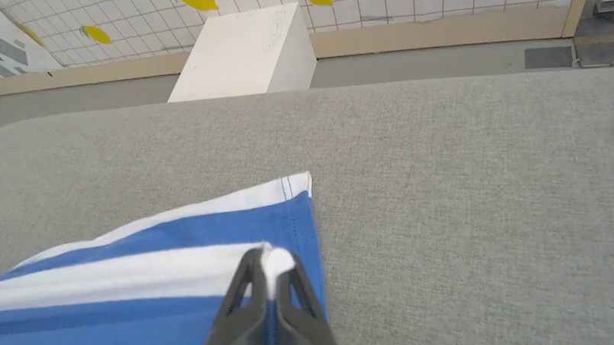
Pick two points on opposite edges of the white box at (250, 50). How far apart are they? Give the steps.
Actual size: about 25.0 cm
Opposite edges: (189, 56), (310, 45)
Apparent size = sqrt((310 - 189)^2 + (56 - 45)^2) = 121 px
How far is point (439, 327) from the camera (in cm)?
18.1
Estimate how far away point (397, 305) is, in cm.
19.3
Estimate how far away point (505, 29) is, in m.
0.648
